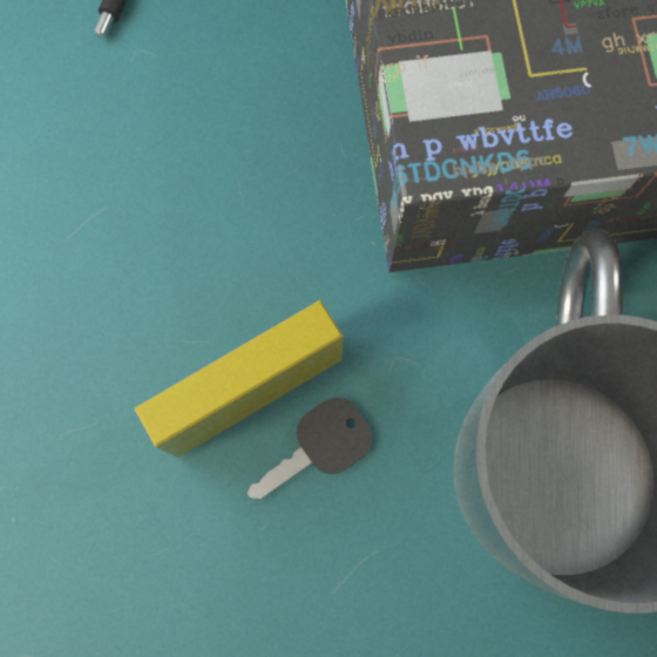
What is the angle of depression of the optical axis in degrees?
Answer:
76
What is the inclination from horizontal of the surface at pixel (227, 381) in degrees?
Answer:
0
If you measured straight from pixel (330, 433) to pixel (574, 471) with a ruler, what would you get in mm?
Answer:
95
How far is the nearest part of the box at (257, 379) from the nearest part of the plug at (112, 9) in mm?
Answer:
162
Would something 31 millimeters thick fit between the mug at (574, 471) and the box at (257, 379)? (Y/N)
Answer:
Y
